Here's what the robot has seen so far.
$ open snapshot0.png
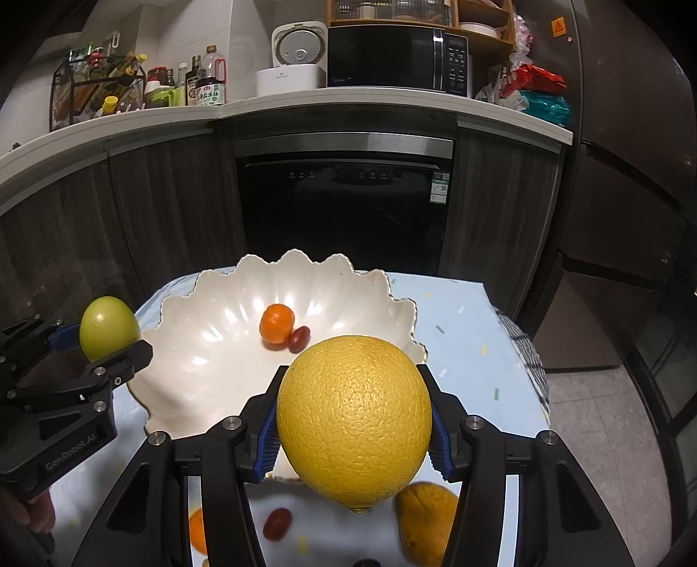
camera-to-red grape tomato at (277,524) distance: 139 millimeters
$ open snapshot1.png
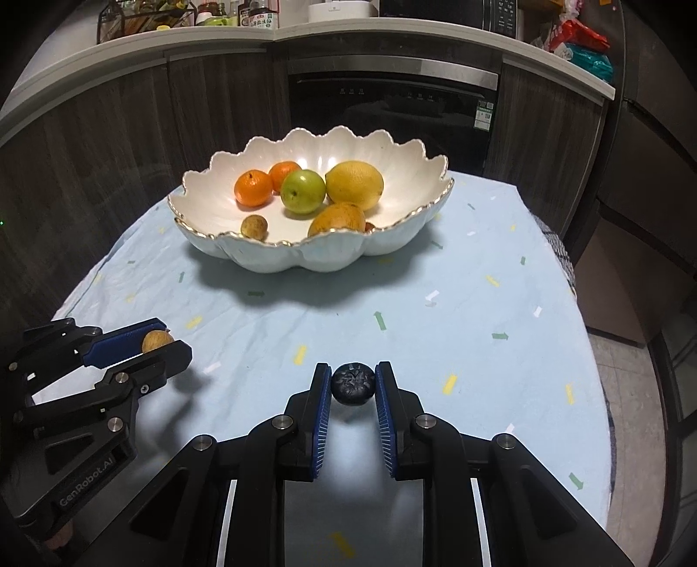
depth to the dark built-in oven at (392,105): 583 millimeters
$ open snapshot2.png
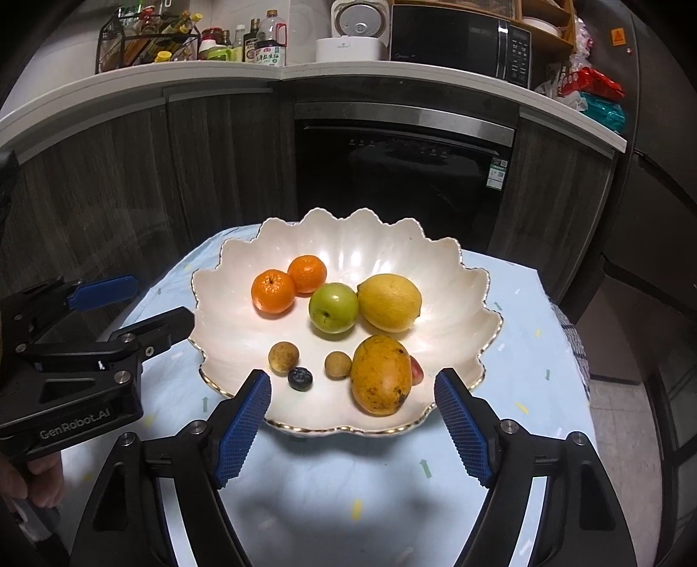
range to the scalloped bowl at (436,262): 298 millimeters
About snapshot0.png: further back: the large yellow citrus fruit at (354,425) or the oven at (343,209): The oven
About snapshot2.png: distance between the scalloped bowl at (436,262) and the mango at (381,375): 168 millimeters
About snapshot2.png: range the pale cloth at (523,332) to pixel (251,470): 314 millimeters
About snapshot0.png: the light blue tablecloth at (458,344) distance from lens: 303 millimeters
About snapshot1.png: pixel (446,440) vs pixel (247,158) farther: Pixel (247,158)
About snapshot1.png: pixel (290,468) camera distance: 64 millimeters
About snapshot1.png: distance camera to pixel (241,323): 187 millimeters
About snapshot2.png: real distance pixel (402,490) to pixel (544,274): 806 millimeters
